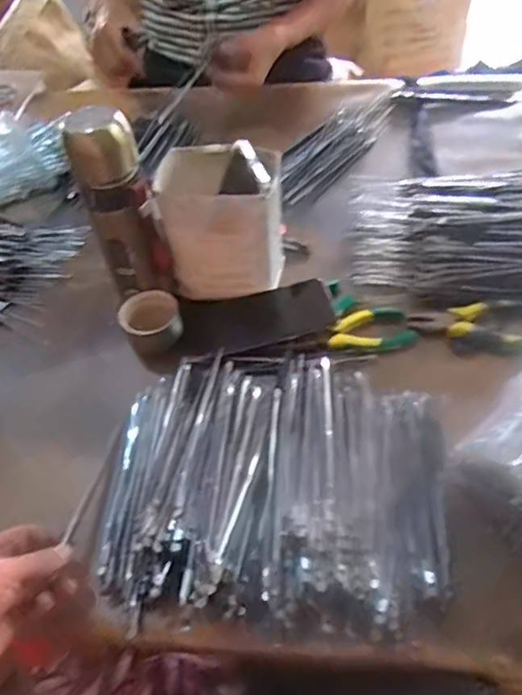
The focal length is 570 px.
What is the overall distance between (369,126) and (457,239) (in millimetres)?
303

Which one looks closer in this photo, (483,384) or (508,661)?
(508,661)

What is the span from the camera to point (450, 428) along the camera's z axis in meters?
0.558

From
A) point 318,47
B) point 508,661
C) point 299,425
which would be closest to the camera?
point 508,661

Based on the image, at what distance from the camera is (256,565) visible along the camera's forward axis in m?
0.462

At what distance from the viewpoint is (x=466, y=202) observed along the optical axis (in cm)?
70.6

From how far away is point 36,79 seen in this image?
40.15 inches

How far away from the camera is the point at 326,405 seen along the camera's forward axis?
1.813 ft

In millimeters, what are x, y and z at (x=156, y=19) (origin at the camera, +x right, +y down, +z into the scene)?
(-204, -640, 1089)

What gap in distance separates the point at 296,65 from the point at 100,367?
0.747 m

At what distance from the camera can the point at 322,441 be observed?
1.709ft

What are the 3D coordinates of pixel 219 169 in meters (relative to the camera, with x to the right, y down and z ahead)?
(-0.046, -0.197, 0.622)

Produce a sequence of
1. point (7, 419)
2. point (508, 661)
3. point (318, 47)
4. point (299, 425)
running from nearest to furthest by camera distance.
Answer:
point (508, 661) → point (299, 425) → point (7, 419) → point (318, 47)

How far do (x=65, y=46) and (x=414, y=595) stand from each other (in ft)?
4.713

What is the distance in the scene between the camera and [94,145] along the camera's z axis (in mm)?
504

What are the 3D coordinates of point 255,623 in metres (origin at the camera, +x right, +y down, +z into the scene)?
(-0.005, 0.224, 0.463)

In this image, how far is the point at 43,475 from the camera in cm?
61.1

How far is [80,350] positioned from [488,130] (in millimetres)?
689

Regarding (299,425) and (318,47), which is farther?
(318,47)

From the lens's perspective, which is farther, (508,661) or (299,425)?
(299,425)

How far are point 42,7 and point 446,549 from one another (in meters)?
1.477

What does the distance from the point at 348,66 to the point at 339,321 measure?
0.948 meters

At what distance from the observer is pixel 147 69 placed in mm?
1103
